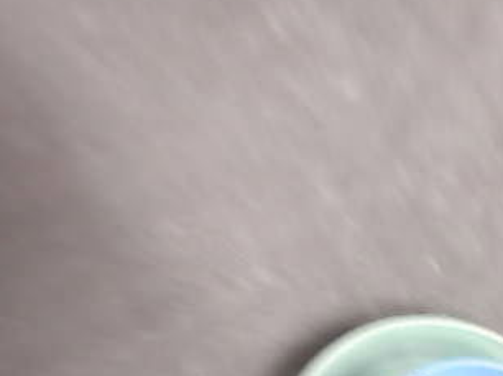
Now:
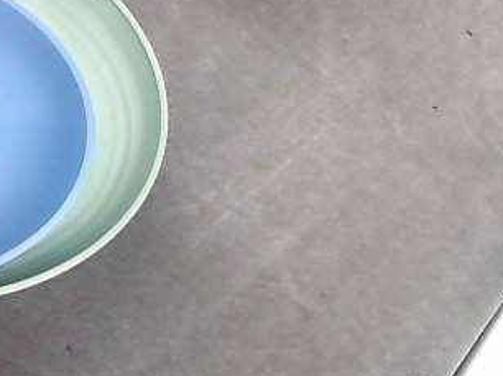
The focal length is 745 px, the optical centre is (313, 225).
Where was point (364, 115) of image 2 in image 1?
out of view
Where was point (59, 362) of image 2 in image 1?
out of view
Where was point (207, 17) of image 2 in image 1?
out of view
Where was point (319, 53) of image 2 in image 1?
out of view
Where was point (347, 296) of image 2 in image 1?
out of view
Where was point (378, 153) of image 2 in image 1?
out of view
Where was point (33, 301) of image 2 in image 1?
out of view
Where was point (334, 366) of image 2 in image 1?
out of view
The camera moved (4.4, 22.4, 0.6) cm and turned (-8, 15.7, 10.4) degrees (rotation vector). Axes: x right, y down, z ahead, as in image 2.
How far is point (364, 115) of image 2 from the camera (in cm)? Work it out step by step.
Same point in image 1: out of view, so can't triangulate
Depth by eye ≈ 45.0 cm
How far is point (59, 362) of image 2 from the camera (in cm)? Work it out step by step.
Same point in image 1: out of view, so can't triangulate
Depth by eye ≈ 31.9 cm
